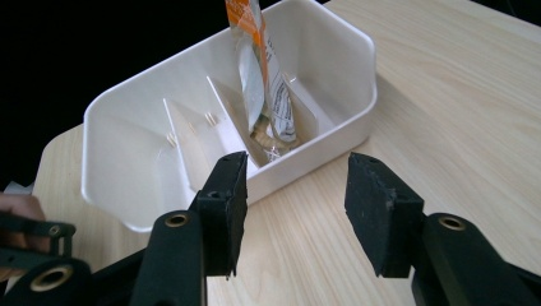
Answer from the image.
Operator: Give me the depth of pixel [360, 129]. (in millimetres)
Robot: Roughly 236 millimetres.
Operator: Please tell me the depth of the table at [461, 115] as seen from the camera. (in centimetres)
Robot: 25.0 centimetres from the camera.
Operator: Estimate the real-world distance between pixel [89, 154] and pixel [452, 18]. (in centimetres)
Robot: Roughly 41.9 centimetres in a straight line.
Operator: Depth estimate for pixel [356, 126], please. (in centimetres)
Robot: The camera is 23.0 centimetres from pixel [356, 126].
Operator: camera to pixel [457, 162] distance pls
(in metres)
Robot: It's about 0.225 metres away.
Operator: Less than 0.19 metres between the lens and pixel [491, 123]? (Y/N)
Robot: N
